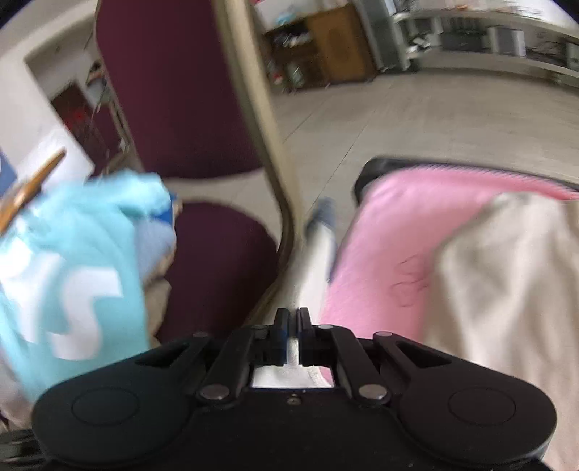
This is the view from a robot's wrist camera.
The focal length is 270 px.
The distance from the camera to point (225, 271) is 11.3 inches.
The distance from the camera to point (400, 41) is 53.8 inches.
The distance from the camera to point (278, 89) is 89.5 inches.
